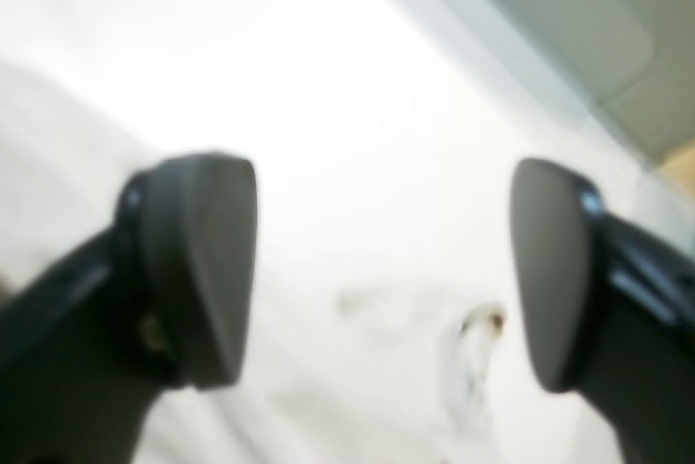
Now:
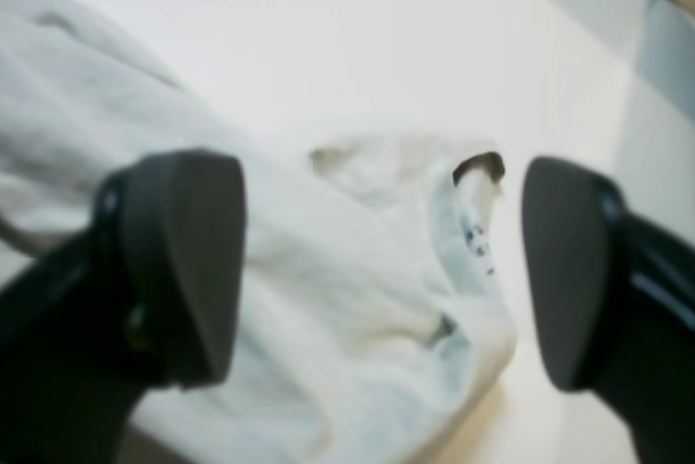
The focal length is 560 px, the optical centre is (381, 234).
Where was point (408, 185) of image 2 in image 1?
[419, 326]
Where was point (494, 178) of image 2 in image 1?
[496, 329]
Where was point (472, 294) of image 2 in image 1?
[470, 439]
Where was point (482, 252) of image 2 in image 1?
[481, 398]
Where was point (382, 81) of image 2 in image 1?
[406, 230]
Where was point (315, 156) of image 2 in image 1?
[340, 300]
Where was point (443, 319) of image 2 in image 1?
out of view
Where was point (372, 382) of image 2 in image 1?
out of view
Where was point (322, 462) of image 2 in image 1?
out of view
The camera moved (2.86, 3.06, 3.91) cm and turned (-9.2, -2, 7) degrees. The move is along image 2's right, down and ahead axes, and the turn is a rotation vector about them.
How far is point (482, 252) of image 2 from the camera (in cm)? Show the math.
Same point in image 1: (481, 398)
Lens distortion: small
Corrected for the turn = (481, 398) rotated by (9.2, 2, -7) degrees = (511, 291)
Parallax in y = 291 - 252 = 39 px
Pixels from centre = 291 - 234 = 57 px
Depth = (focal length * move down - pixels from centre * move ahead) / parallax = (560 * 3.06 - 57 * 3.91) / 39 = (1713.6 - 222.87) / 39 = 1490.73 / 39 = 38.2 cm
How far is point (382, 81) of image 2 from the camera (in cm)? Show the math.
Same point in image 1: (406, 230)
Lens distortion: small
Corrected for the turn = (406, 230) rotated by (9.2, 2, -7) degrees = (420, 135)
Parallax in y = 135 - 81 = 54 px
Pixels from centre = 135 - 234 = -99 px
Depth = (focal length * move down - pixels from centre * move ahead) / parallax = (560 * 3.06 - (-99) * 3.91) / 54 = (1713.6 - (-387.09)) / 54 = 2100.69 / 54 = 38.9 cm
